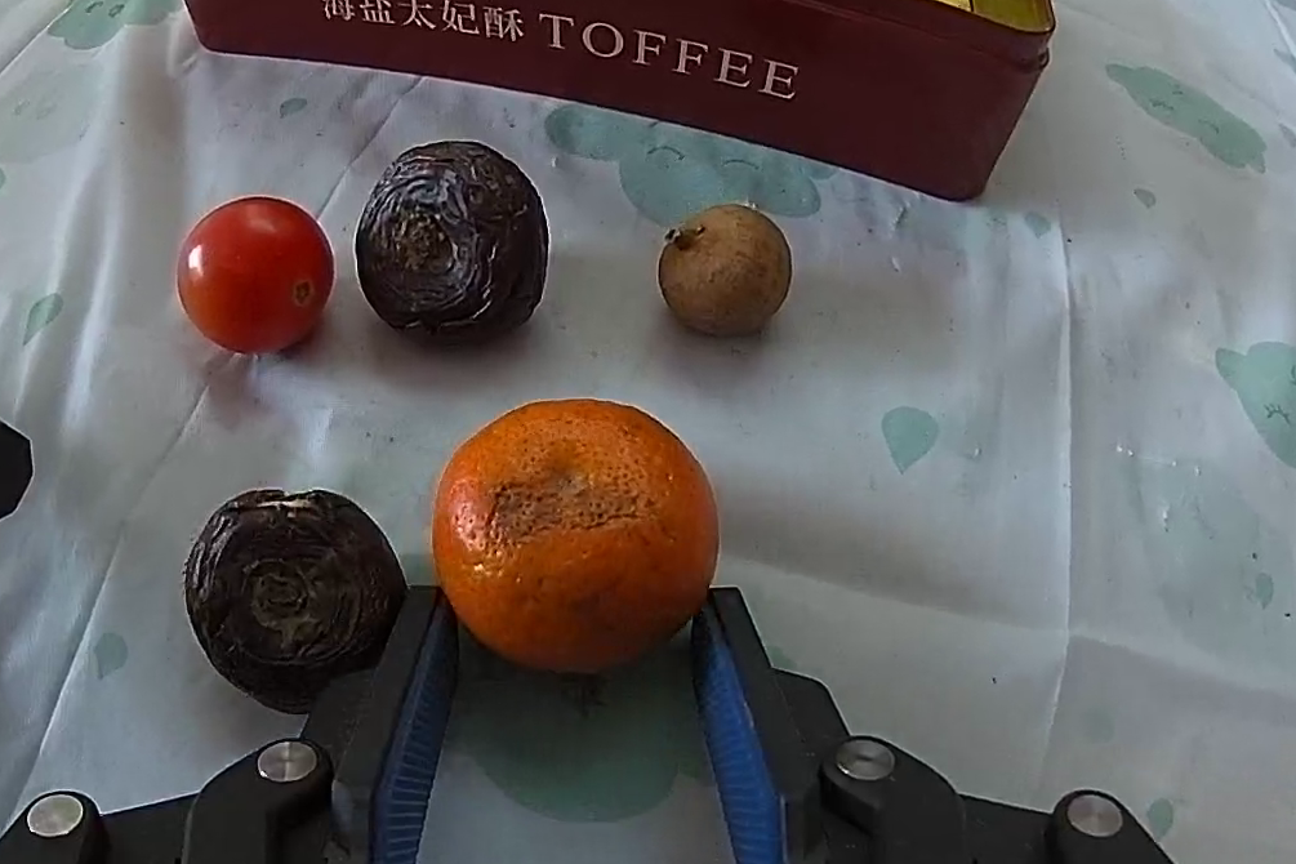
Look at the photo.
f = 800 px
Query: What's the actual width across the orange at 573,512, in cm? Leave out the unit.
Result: 3.9
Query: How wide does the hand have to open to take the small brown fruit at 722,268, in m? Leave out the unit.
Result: 0.025
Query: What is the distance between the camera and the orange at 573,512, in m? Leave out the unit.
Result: 0.101
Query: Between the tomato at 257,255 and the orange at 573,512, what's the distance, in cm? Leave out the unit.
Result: 7.9
